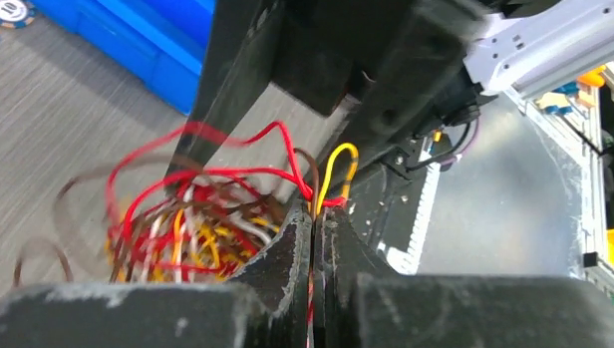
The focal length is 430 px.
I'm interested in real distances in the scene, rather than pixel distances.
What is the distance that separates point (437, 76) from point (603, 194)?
100.7 centimetres

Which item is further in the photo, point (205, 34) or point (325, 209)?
point (205, 34)

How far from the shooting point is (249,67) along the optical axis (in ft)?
0.60

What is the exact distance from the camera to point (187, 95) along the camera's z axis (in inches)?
16.94

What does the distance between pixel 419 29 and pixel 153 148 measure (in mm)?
356

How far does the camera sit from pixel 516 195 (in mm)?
746

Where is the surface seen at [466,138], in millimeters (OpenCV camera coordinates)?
(272, -61, 716)

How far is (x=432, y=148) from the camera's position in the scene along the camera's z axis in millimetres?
666

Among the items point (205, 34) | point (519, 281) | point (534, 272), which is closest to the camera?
point (519, 281)

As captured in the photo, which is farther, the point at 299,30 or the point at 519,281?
the point at 299,30

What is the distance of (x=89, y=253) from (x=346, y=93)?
0.29 meters

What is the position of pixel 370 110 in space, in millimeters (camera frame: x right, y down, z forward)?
(24, -24, 158)

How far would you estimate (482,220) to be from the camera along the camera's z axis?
67.0 cm

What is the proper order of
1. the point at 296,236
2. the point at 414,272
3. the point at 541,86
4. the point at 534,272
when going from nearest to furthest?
the point at 296,236 < the point at 414,272 < the point at 534,272 < the point at 541,86

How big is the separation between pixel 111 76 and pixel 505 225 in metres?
0.61

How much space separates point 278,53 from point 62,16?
31.6 cm

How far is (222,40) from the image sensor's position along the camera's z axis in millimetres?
165

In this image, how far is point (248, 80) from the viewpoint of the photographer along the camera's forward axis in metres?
0.19

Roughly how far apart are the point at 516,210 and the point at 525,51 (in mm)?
352

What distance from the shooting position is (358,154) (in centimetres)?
16.8

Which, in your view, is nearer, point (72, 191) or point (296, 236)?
point (296, 236)

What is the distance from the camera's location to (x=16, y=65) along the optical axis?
1.288 ft

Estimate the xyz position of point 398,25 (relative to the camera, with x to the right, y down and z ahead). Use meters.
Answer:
(0.033, -0.053, 0.150)
